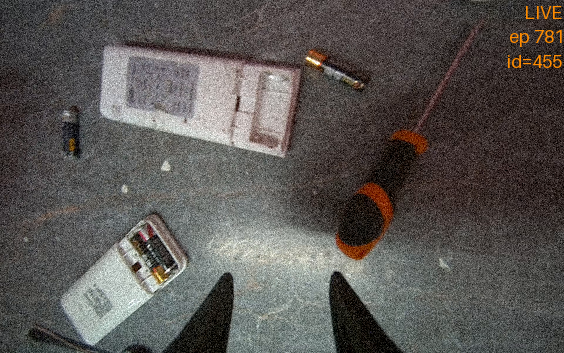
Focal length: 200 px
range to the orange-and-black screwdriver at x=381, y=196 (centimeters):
12
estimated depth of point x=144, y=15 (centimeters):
16
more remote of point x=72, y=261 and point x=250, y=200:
point x=72, y=261
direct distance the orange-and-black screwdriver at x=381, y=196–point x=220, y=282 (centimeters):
10
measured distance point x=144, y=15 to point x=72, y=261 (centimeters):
23
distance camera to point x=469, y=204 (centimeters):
13
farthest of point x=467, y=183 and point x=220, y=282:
point x=467, y=183
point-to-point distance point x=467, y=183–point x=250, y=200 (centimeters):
15
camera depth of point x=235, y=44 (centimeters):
15
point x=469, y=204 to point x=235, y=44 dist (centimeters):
19
